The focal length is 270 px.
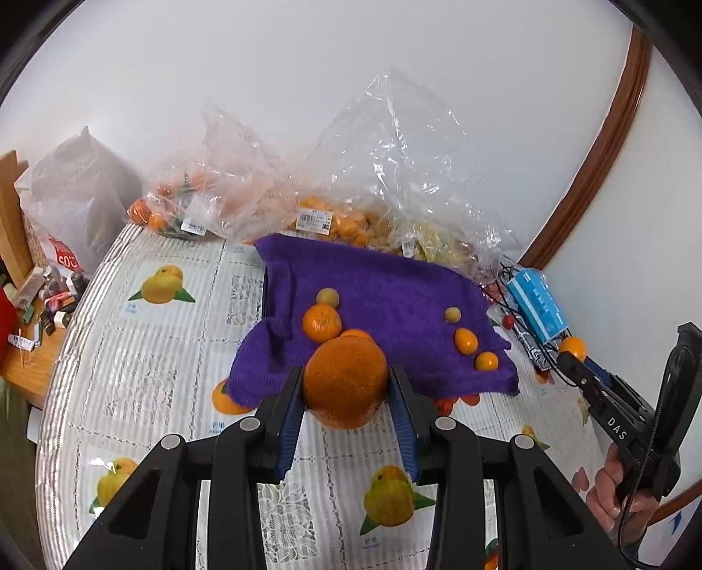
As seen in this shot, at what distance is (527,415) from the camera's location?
32.2 cm

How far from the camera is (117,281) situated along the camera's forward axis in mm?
248

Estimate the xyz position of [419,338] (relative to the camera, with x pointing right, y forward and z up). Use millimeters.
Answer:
(98, 350, -45)

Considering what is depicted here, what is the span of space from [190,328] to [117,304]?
0.349 ft

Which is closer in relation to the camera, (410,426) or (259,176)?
(410,426)

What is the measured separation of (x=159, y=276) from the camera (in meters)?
0.28

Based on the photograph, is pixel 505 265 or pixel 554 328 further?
pixel 505 265

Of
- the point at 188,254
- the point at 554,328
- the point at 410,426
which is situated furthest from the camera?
the point at 554,328

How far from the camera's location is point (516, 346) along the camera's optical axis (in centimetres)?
42.6

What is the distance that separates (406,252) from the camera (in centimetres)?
43.8

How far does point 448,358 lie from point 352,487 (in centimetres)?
21.4

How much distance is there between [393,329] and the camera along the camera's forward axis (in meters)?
0.35

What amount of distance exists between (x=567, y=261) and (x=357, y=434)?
0.73 meters

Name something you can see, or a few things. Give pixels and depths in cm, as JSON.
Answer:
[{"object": "mandarin", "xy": [321, 323], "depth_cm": 27.7}, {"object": "small yellowish fruit", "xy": [328, 297], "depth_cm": 31.6}, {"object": "purple towel", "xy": [395, 298], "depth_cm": 38.7}, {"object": "tabletop", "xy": [145, 360], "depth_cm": 21.1}, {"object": "large orange", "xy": [345, 382], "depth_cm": 10.1}]

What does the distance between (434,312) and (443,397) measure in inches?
5.66

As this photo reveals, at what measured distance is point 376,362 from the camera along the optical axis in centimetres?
11.0

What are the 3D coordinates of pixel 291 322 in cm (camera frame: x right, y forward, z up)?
(-6.1, 30.0, -2.0)

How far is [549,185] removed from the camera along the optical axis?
505 millimetres
